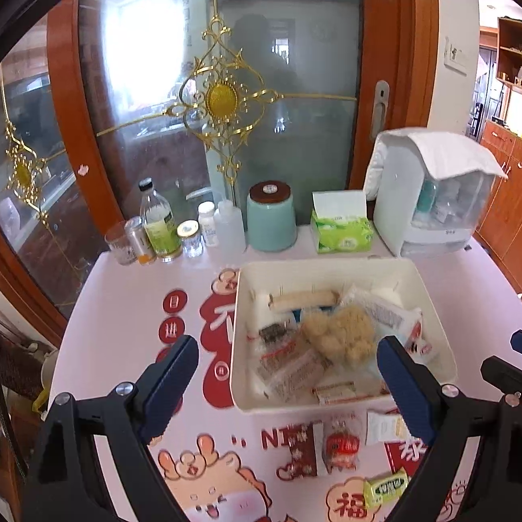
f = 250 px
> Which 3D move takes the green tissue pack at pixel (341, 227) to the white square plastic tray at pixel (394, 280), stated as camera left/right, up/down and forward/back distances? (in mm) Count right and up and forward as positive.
94, -113, -69
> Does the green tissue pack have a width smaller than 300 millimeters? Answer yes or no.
Yes
